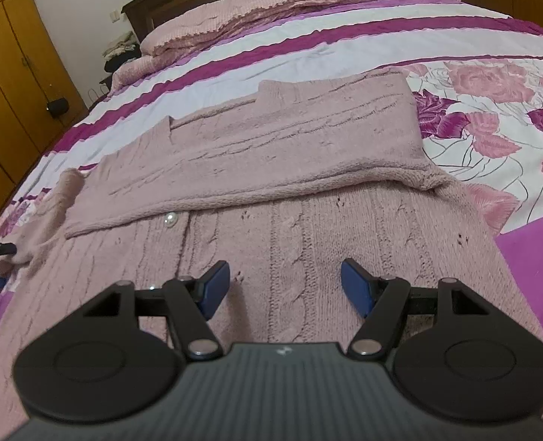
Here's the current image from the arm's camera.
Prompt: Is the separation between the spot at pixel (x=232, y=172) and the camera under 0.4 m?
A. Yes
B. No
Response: A. Yes

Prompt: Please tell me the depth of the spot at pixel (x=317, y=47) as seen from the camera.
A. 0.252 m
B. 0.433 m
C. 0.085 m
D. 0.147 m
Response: B. 0.433 m

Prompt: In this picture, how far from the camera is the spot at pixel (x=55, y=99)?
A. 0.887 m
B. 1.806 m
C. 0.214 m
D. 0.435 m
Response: B. 1.806 m

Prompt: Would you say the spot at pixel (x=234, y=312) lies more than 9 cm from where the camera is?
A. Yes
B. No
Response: A. Yes

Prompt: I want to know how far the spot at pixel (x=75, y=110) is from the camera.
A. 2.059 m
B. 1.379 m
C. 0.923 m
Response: A. 2.059 m

